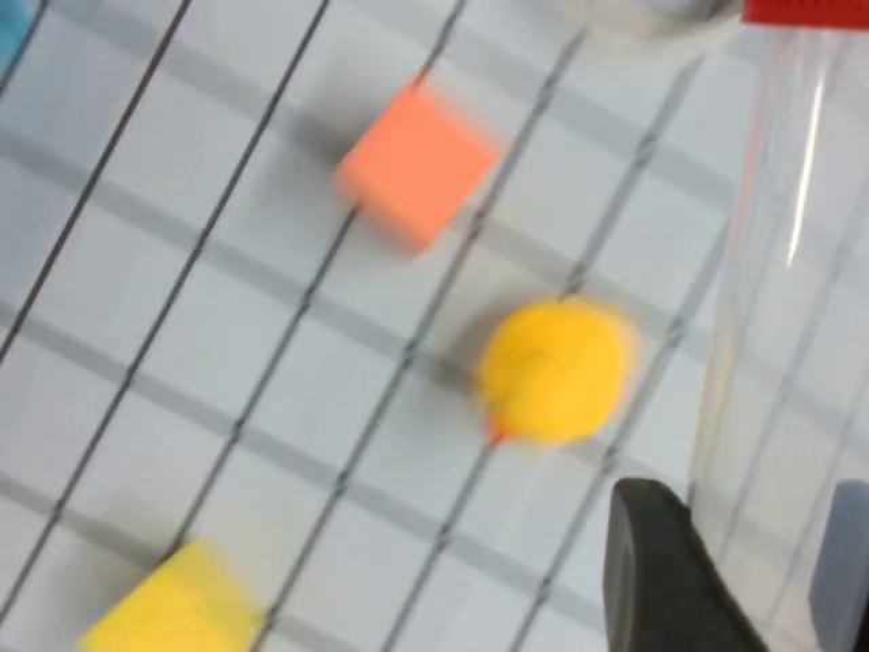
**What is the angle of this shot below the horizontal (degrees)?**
86°

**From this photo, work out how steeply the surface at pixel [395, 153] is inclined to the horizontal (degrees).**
6°

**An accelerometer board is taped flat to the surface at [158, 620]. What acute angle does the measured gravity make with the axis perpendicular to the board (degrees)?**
3°

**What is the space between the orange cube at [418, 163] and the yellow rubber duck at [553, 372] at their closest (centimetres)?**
3.7 centimetres

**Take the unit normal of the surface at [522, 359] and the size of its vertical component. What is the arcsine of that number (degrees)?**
40°

